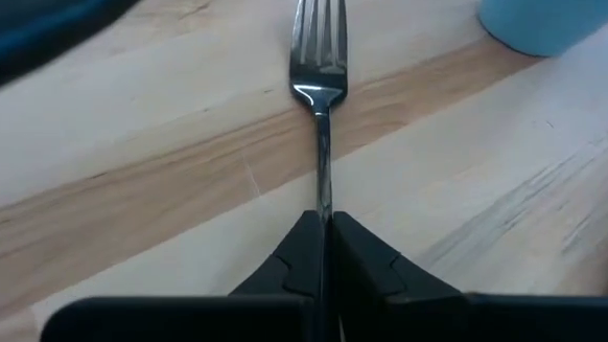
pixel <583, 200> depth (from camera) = 139 mm
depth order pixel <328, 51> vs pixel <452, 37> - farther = pixel <452, 37>
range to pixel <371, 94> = 150 mm
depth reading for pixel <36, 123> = 120 mm
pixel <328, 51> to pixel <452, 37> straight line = 76 mm
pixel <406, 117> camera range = 147 mm
